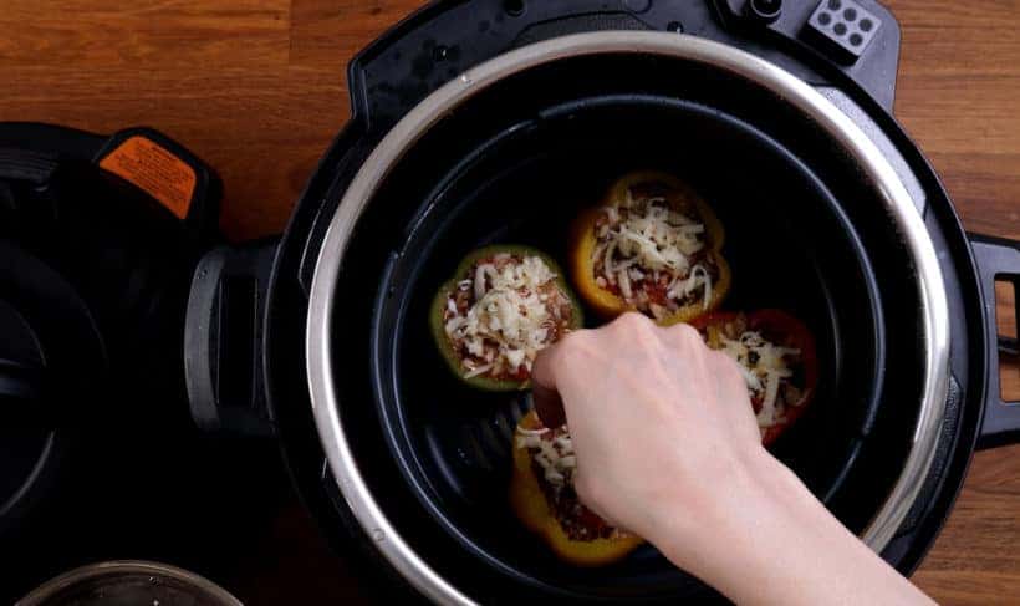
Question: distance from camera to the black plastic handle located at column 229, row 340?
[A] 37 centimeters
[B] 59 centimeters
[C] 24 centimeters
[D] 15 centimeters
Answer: [B]

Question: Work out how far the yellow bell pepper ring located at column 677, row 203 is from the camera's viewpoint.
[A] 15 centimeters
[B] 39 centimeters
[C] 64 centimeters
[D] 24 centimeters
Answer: [C]

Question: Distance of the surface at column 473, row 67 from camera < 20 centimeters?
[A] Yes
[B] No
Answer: [B]

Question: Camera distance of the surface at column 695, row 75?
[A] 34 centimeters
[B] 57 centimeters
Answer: [B]

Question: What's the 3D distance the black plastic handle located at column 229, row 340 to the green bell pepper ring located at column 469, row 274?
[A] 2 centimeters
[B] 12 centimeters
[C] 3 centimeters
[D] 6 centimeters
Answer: [B]

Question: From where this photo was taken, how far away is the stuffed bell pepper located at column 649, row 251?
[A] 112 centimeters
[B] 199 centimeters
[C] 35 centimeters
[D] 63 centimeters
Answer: [D]

